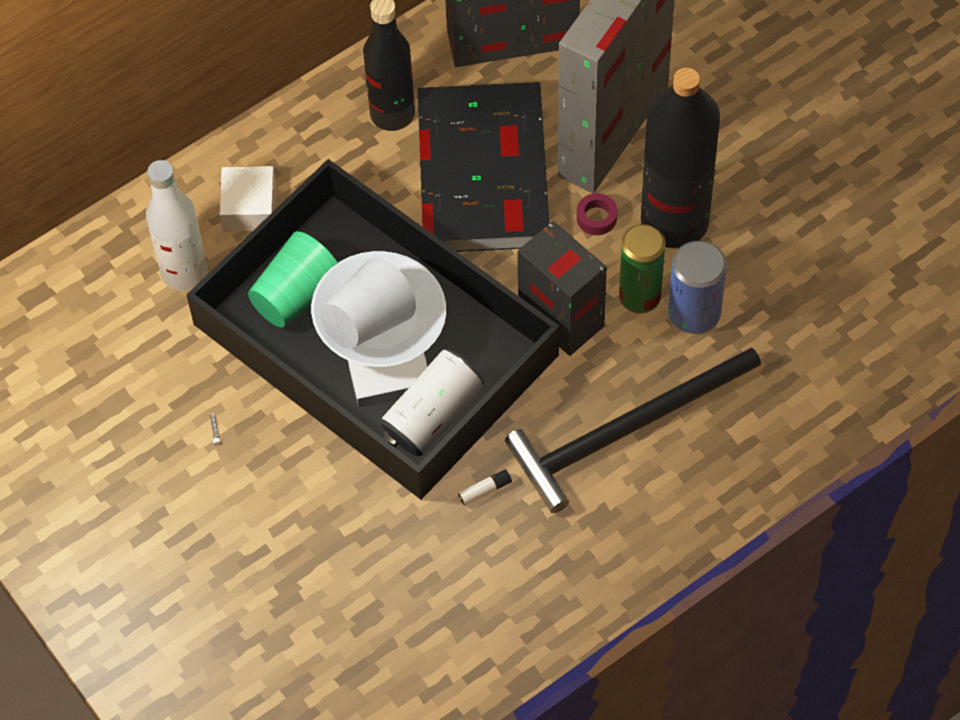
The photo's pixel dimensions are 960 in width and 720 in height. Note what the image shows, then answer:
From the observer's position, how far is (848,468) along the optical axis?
3.097 metres

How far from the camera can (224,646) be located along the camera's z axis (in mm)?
3003

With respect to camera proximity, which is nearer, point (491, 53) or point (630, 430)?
point (630, 430)

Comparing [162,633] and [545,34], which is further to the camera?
[545,34]

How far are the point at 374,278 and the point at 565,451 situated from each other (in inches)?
12.22

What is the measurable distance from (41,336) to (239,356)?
0.255 meters

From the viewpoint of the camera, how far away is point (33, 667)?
3898mm

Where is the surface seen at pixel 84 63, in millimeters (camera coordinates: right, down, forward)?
(-524, -393, 3394)

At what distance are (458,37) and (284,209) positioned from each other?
0.342 meters

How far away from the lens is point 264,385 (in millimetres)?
3170

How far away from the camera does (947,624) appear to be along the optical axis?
11.033 feet

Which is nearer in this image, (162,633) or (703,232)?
(162,633)

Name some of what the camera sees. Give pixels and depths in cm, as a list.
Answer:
- battery [485,487]: 307.6 cm

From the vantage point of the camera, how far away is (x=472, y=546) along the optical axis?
3.058 metres

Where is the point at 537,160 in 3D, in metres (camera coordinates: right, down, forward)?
(0.074, -0.256, 3.285)

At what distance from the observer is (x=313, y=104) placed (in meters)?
3.372

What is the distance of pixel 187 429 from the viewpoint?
314.3 centimetres

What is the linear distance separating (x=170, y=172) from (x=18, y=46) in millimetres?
366
